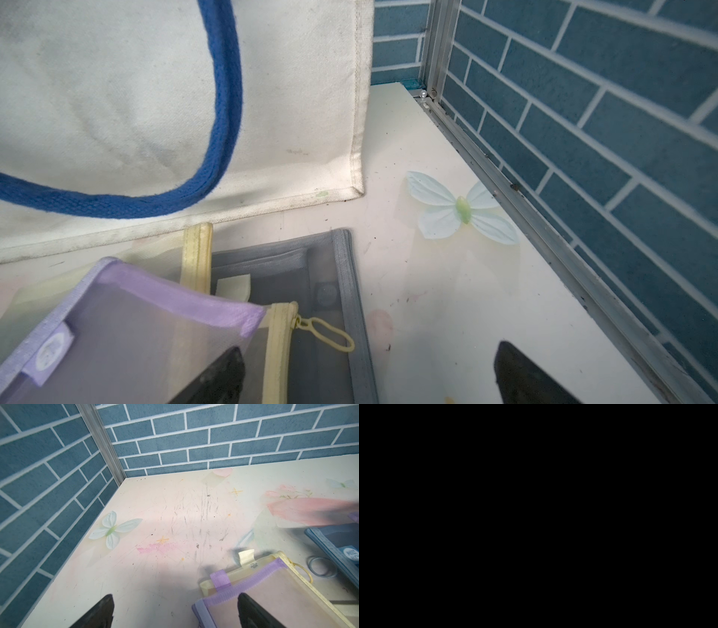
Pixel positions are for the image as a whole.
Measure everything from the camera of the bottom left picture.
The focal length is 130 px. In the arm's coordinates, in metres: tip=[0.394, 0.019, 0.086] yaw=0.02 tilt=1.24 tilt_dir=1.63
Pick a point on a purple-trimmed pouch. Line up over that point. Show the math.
Purple-trimmed pouch: at (272, 598)
Going straight down, the gripper lands at: (184, 617)
Gap right in the image: about 0.105 m
Gap up in the image: about 0.014 m
Image right, in the arm's axes = (cos(yaw), sin(yaw)) = (cos(0.02), sin(0.02)) = (1.000, 0.020)
Image up, in the arm's axes = (-sin(yaw), cos(yaw)) = (-0.020, 1.000)
Move = gap right * image right + gap up * image up = 0.105 * (1.000, 0.020) + 0.014 * (-0.020, 1.000) = (0.105, 0.016) m
Goal = tip + move = (0.394, 0.019) + (0.105, 0.016) = (0.499, 0.035) m
Length of the move = sqrt(0.105^2 + 0.016^2) = 0.106 m
Lined up to begin with (within 0.02 m)? 0.106 >= 0.02, so no
